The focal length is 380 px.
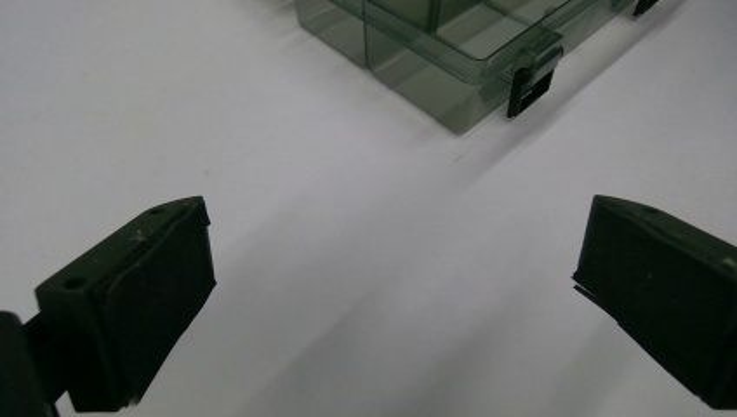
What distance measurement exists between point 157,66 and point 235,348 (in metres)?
0.167

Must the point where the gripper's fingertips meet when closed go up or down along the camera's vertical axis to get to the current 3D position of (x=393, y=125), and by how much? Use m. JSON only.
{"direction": "up", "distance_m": 0.041}

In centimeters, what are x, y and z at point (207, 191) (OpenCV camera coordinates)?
(-6.9, -0.7, 16.2)

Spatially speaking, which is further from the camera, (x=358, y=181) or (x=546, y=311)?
(x=358, y=181)

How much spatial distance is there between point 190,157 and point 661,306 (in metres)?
0.176

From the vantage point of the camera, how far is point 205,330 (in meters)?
0.130

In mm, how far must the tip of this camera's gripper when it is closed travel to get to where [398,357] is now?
48

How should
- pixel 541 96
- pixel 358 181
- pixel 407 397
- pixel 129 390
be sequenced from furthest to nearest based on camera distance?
1. pixel 541 96
2. pixel 358 181
3. pixel 407 397
4. pixel 129 390

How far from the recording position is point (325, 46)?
21.3cm

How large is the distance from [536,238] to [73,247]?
0.182 meters

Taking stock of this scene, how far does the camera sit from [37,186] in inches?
6.52

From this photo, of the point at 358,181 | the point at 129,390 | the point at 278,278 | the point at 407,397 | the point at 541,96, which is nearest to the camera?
the point at 129,390

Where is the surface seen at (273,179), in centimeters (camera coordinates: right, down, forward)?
(-4.1, -1.3, 16.4)

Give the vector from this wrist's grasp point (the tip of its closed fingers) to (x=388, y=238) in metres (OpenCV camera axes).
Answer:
(-0.002, 0.010, 0.036)

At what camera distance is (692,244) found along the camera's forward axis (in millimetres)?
66

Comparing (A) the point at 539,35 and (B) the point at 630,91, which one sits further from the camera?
(B) the point at 630,91

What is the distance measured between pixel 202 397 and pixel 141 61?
0.612 feet

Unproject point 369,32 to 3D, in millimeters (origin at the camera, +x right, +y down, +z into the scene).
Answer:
(0, -82, 175)

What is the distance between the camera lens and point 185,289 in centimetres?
7.7

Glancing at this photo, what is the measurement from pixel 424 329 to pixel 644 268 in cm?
7.1

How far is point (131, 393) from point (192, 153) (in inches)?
5.18

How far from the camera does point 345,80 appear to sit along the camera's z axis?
19.7cm

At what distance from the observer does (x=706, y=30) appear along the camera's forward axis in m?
0.211

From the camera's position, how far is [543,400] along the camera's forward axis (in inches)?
4.55

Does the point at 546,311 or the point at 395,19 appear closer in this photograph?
the point at 546,311

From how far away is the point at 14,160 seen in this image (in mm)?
174

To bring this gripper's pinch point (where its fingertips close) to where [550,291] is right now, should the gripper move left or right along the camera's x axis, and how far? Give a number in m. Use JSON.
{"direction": "right", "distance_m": 0.055}
